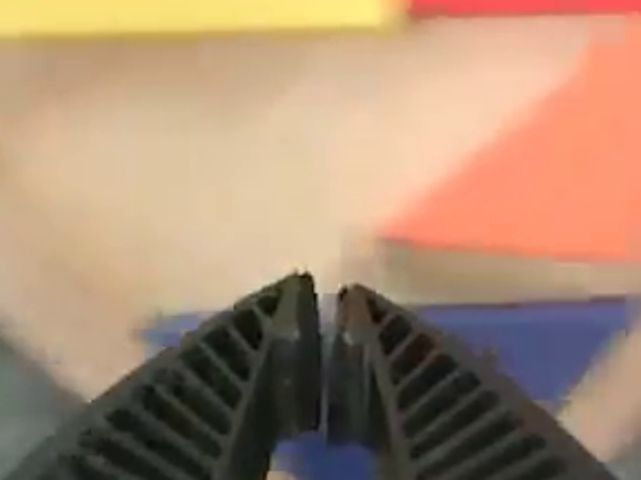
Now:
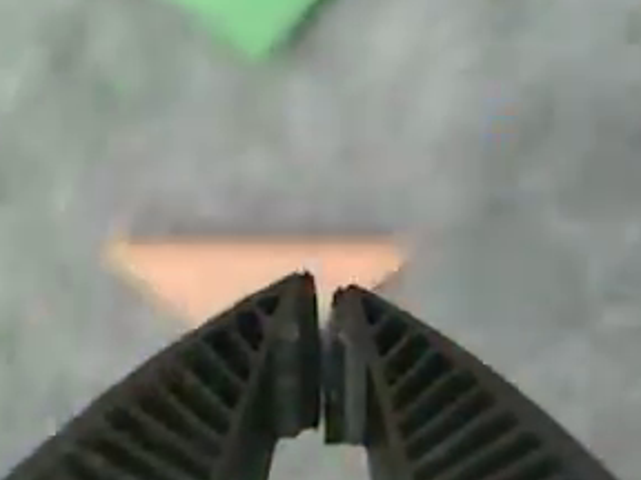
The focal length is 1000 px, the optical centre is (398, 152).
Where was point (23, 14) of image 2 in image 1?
out of view
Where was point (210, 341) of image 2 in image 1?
on the gripper
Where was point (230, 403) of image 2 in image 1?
on the gripper
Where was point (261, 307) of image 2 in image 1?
on the gripper
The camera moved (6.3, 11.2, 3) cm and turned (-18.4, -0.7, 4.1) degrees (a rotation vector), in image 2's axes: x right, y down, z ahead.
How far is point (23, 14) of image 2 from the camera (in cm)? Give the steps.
Match in image 1: out of view, so can't triangulate
Depth ~ 15.2 cm
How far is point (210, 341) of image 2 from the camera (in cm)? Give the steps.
Match in image 1: it moves with the camera, so can't triangulate
Depth ~ 11.2 cm
